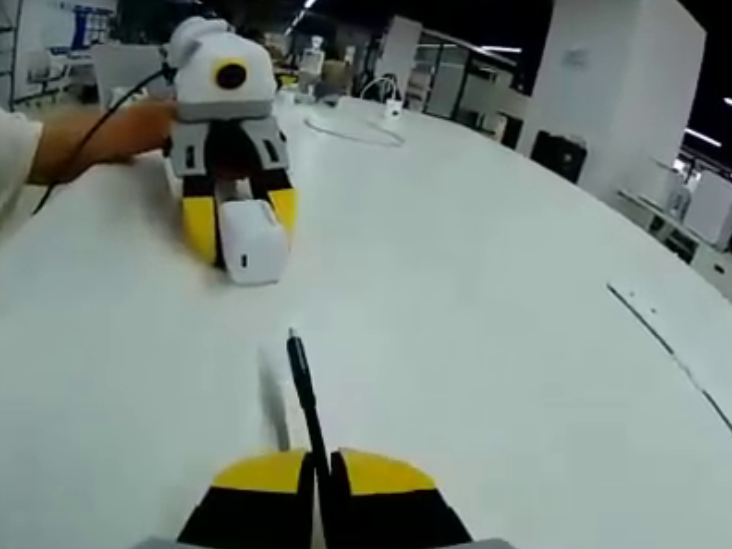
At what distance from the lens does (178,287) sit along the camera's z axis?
0.20 meters

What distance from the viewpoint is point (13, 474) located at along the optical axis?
81mm

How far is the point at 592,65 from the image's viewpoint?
2400 mm

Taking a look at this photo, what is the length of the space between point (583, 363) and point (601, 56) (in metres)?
3.21

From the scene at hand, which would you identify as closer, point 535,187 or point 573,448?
point 573,448

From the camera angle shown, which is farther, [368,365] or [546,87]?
[546,87]

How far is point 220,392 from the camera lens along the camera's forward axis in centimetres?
15.2

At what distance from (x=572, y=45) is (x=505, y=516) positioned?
3625 mm

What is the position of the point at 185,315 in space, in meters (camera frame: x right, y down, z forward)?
(-0.093, 0.021, 0.187)

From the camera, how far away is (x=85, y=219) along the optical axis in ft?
0.79

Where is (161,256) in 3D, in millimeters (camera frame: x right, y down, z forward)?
(-131, -13, 228)

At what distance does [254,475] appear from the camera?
0.09 m

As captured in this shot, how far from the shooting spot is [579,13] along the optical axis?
2425mm

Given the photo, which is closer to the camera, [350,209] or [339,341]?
[339,341]

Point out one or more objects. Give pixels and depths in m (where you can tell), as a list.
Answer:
- adapter [252, 243]: 0.217 m
- cable [302, 383]

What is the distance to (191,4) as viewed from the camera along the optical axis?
15.482 feet

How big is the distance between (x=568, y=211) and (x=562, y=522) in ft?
2.26

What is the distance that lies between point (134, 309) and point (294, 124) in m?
0.64
